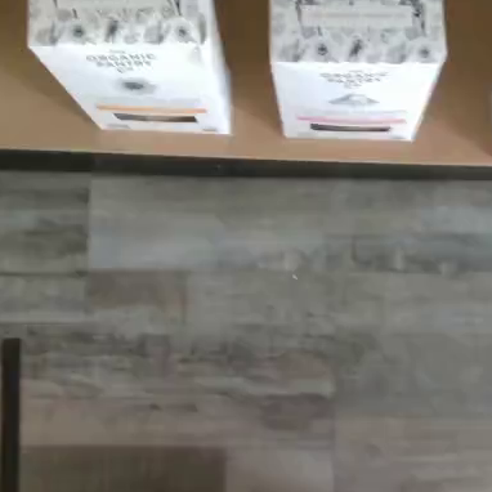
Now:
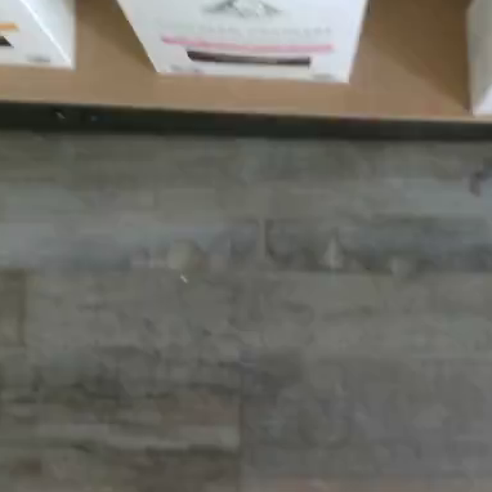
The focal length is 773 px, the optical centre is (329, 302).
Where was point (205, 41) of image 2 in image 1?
[324, 119]
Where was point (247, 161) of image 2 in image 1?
[339, 195]
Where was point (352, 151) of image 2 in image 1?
[412, 187]
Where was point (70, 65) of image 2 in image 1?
[228, 133]
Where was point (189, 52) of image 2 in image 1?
[312, 124]
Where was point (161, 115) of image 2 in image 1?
[283, 164]
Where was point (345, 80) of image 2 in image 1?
[411, 140]
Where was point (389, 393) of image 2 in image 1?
[440, 357]
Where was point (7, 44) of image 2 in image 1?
[194, 121]
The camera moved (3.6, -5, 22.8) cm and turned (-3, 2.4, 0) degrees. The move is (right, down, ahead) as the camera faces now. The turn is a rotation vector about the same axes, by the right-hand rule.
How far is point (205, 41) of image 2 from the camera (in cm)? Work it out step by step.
Same point in image 1: (324, 119)
Lens distortion: small
Without the rotation = (324, 119) rotated by (3, -2.4, 0) degrees = (291, 75)
Parallax in x = 291 - 205 = 86 px
Pixels from centre = 291 - 329 = -38 px
Depth = (focal length * move right - pixels from centre * move ahead) / parallax = (773 * 3.6 - (-38) * 22.8) / 86 = (2782.8 - (-866.4)) / 86 = 3649.2 / 86 = 42.4 cm
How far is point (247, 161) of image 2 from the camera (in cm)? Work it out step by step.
Same point in image 1: (339, 195)
Lens distortion: small
Without the rotation = (339, 195) rotated by (3, -2.4, 0) degrees = (307, 153)
Parallax in x = 307 - 247 = 60 px
Pixels from centre = 307 - 329 = -22 px
Depth = (focal length * move right - pixels from centre * move ahead) / parallax = (773 * 3.6 - (-22) * 22.8) / 60 = (2782.8 - (-501.6)) / 60 = 3284.4 / 60 = 54.7 cm
